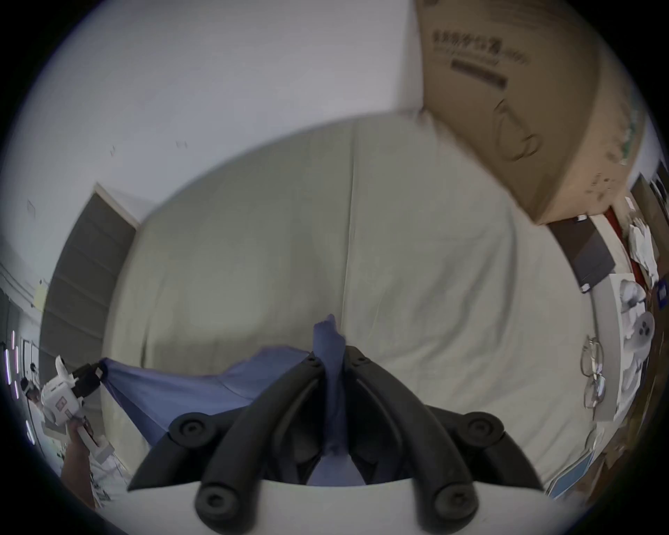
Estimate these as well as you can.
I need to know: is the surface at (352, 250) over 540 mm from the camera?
Nope.
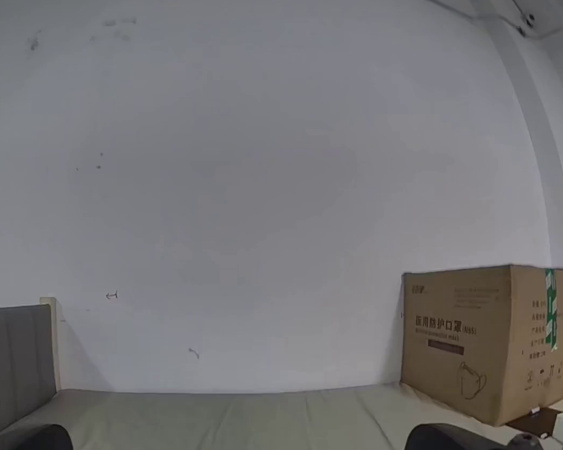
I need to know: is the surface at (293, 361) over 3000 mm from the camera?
Nope.
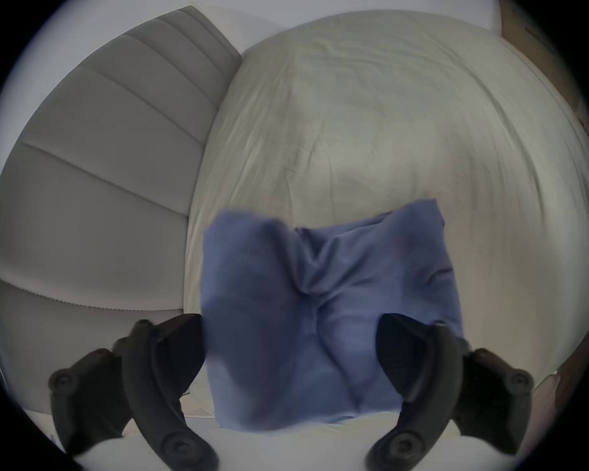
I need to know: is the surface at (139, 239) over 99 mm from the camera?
Yep.
